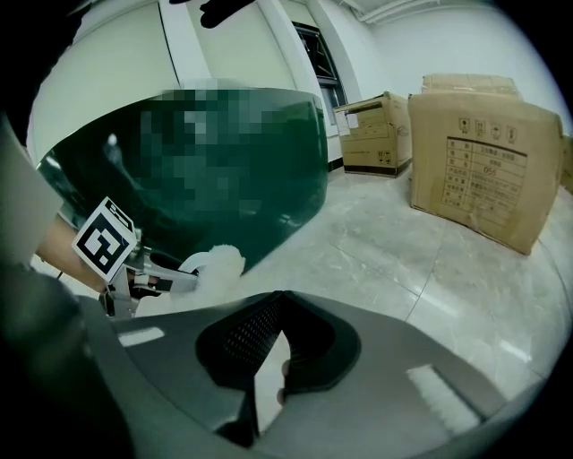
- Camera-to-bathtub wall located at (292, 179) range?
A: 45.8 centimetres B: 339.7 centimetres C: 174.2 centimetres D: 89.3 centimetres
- A
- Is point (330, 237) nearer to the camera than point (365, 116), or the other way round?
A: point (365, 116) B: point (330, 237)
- B
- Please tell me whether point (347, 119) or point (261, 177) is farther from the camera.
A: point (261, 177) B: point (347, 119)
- B
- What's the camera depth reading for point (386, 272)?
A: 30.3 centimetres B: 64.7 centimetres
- A
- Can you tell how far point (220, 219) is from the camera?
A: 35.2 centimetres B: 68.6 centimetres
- A
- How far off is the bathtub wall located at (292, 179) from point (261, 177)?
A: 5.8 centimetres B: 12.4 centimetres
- B
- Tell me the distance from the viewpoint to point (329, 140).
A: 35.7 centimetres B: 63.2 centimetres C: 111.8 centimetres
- C
